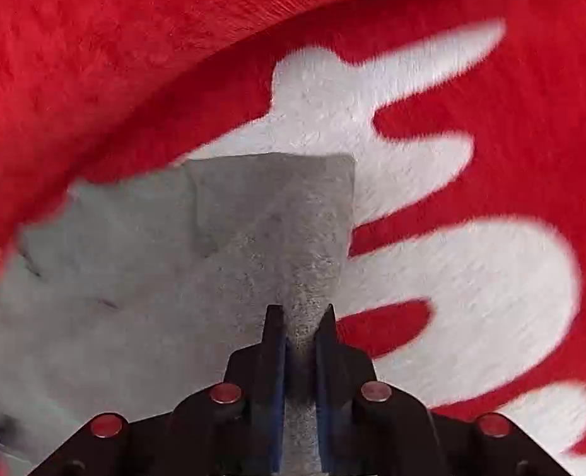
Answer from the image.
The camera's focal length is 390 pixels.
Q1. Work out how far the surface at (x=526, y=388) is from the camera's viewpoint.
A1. Around 116 mm.

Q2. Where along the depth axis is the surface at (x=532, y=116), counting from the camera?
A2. Close to 130 mm.

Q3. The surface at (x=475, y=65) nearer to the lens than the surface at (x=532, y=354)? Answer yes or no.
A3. no

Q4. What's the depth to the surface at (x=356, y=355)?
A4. About 93 mm from the camera.

